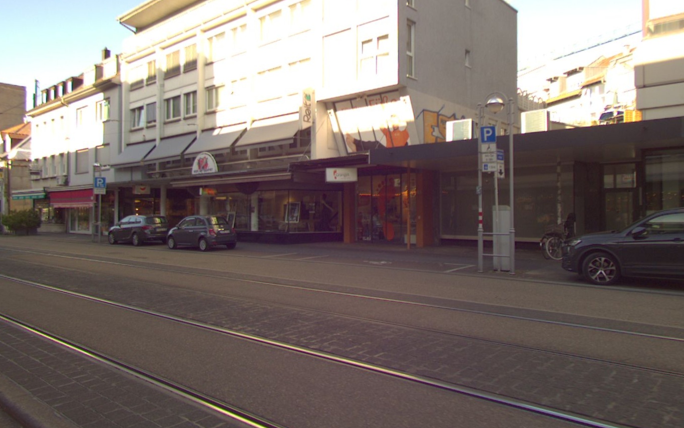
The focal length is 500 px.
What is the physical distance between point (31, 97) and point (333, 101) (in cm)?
6940

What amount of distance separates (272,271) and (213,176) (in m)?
11.9

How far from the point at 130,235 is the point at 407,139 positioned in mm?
14286

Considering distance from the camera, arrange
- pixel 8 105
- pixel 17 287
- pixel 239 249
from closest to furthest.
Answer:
pixel 17 287 → pixel 239 249 → pixel 8 105

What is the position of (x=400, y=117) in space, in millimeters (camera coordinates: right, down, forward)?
(2417, -3851, 20516)

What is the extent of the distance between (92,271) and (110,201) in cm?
2381

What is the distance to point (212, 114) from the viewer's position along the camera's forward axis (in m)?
27.7

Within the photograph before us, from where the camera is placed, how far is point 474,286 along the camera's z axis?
413 inches

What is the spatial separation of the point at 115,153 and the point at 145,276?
26.2 meters

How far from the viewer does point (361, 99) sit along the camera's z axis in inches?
836

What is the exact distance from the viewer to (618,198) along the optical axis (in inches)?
766

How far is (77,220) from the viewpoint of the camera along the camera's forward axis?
38505 mm

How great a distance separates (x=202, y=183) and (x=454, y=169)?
12610mm

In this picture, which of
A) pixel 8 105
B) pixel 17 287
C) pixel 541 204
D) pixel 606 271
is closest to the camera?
pixel 17 287

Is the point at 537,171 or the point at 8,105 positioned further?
the point at 8,105

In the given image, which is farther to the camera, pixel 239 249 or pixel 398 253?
pixel 239 249

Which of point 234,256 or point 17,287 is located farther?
point 234,256

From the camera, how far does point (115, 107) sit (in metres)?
34.4

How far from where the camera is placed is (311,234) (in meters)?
26.3

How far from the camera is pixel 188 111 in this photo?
96.7ft

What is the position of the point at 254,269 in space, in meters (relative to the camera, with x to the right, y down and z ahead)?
(-2.47, 1.52, 14.12)

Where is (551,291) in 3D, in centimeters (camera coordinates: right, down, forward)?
(416, 149, 1008)

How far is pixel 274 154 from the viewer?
80.2 feet
